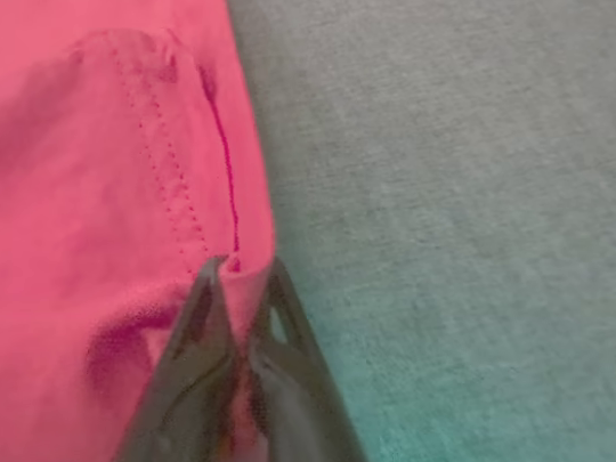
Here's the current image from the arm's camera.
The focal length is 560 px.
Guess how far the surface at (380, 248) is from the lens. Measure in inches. Somewhere near 5.7 in.
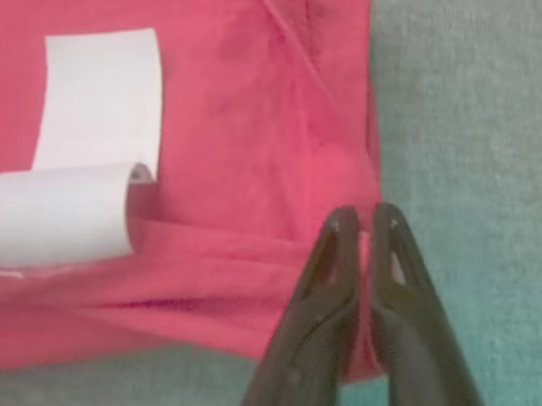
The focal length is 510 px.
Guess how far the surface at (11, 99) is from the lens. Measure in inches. Somewhere near 5.3 in.
